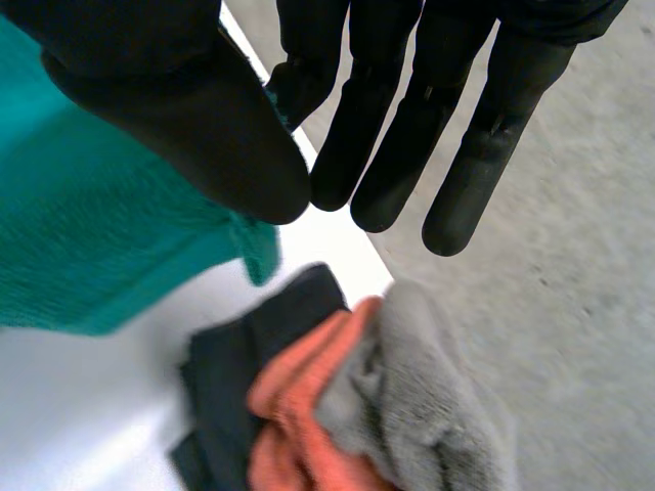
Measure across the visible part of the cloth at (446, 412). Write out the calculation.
Real size ~ 12.3 cm
Endpoints: (353, 350), (513, 457)
Size in the image = sqrt((513 - 353)**2 + (457 - 350)**2) = 192 px
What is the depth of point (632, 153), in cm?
51.1
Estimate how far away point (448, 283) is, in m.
0.666
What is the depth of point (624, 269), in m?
0.555
